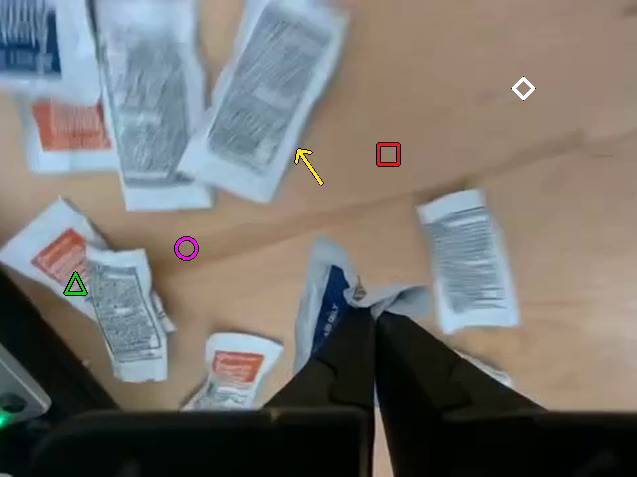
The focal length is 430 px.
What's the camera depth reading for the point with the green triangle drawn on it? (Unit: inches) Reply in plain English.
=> Looks like 6.1in.
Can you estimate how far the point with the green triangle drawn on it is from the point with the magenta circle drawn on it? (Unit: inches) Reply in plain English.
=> Approximately 1.7in.
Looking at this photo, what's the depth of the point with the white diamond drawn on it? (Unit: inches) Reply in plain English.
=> I'd say 5.1in.
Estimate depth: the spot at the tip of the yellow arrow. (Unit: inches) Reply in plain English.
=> About 5.4in.
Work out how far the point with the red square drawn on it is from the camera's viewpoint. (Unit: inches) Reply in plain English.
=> The depth is 5.4in.
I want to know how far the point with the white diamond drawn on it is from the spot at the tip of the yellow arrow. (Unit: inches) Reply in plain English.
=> My estimate is 2.8in.
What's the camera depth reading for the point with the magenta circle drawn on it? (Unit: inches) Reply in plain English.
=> It's 6.0in away.
